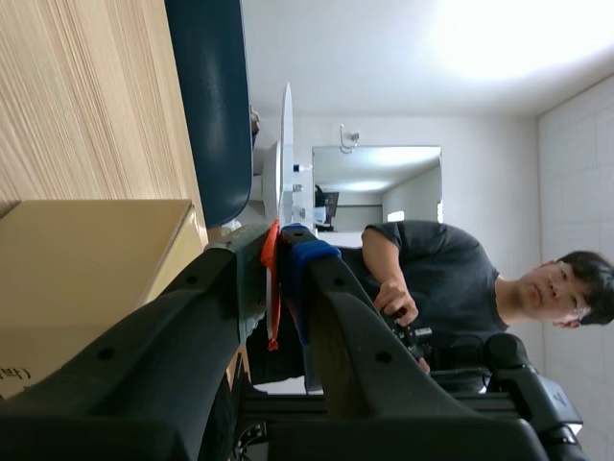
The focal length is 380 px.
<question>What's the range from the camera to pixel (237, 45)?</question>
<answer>~52.9 centimetres</answer>
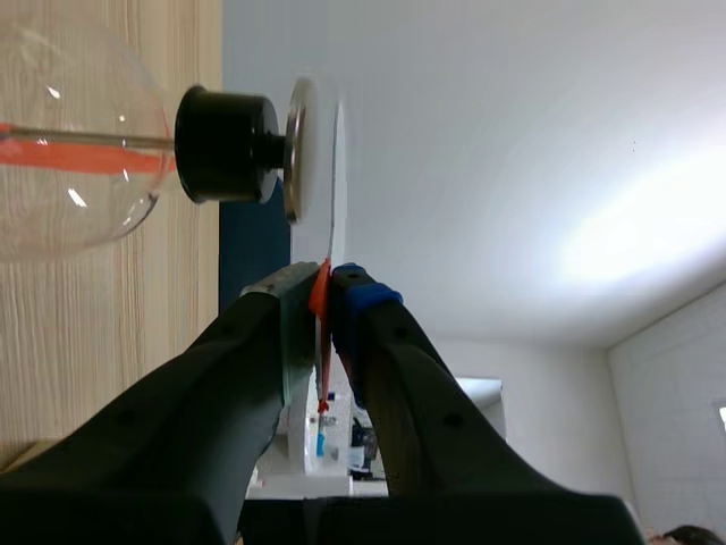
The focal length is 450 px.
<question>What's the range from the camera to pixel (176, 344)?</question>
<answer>~43.1 centimetres</answer>
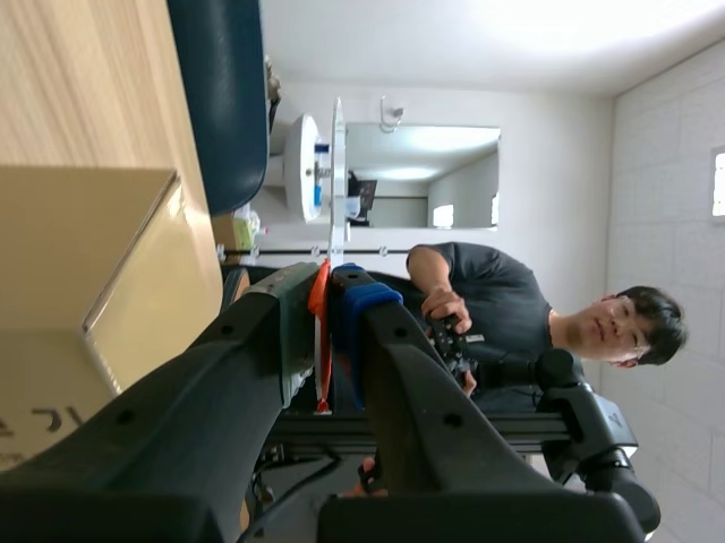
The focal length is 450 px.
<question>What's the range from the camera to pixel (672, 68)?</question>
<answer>~222.5 centimetres</answer>
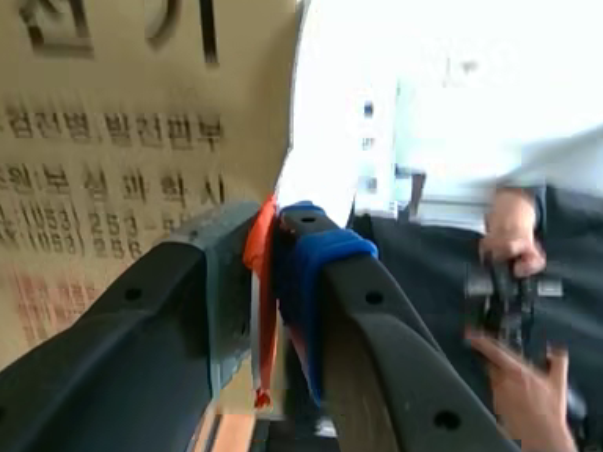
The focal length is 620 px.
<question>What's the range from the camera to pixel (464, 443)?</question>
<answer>~6.1 centimetres</answer>
